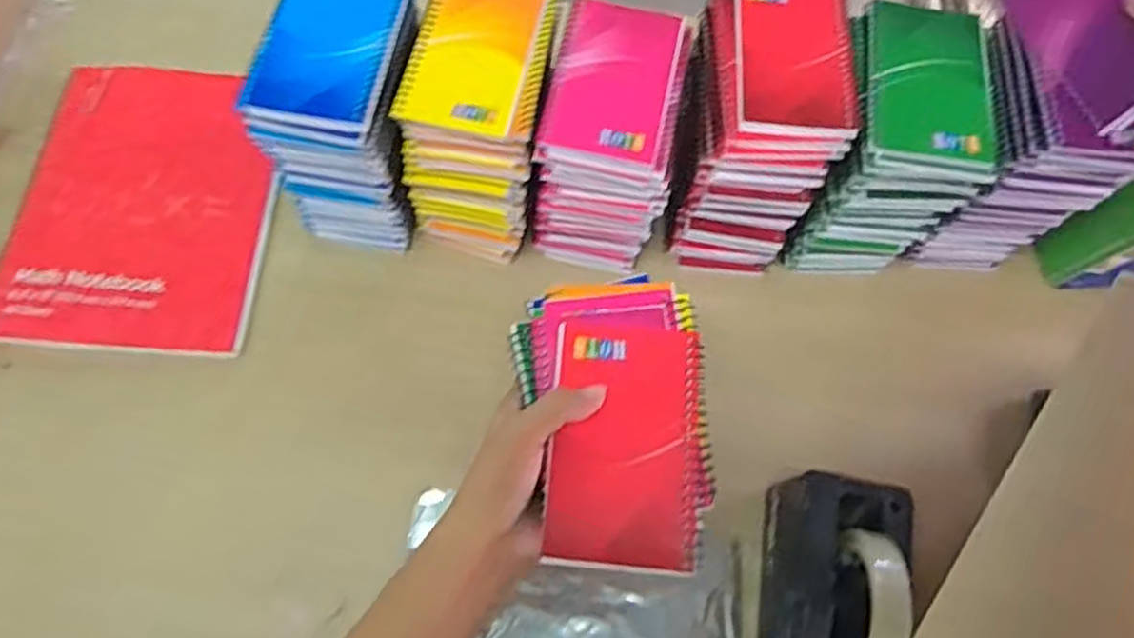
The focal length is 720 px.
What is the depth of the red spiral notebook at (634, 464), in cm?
41.5
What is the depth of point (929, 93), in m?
0.521
